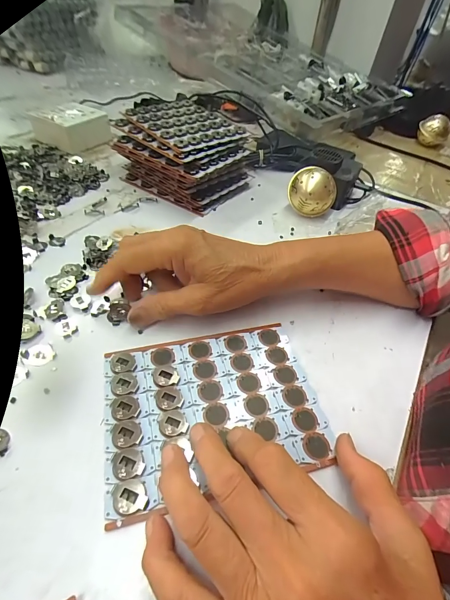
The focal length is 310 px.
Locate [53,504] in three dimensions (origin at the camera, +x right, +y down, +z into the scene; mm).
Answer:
(-99, 117, 177)

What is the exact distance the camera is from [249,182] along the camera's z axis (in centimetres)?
45.1

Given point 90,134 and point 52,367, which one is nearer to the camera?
point 52,367

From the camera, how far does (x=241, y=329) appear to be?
0.884 ft

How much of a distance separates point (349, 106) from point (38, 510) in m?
0.712

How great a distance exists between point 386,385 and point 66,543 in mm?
237

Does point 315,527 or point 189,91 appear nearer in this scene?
point 315,527

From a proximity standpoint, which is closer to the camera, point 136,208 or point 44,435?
point 44,435

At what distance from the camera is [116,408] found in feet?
0.693

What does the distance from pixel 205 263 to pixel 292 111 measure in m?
0.445

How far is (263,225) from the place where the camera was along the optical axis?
391 millimetres

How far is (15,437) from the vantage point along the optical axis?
19.8cm

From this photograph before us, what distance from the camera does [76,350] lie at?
247mm

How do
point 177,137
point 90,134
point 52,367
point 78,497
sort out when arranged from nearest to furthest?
point 78,497
point 52,367
point 177,137
point 90,134

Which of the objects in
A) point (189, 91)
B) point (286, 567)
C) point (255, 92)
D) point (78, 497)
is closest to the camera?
point (286, 567)

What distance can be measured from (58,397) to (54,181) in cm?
31.5

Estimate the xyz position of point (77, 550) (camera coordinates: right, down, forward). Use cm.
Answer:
(-7.8, 13.3, 16.4)

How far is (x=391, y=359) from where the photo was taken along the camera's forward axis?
264 millimetres

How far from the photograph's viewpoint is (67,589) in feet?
0.502

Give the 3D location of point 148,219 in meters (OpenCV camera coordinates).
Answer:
(-0.093, -0.099, 0.380)

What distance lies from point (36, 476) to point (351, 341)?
253 mm

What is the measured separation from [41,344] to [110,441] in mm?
103

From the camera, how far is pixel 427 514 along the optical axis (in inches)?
7.08
